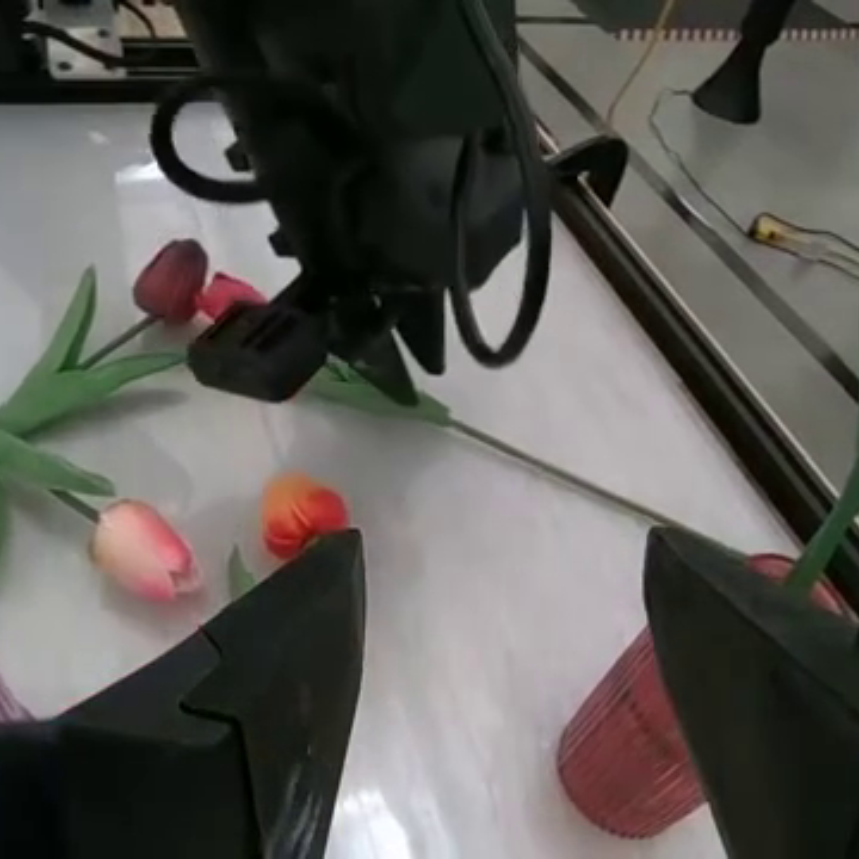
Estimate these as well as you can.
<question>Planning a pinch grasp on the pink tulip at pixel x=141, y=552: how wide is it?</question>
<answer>28 millimetres</answer>
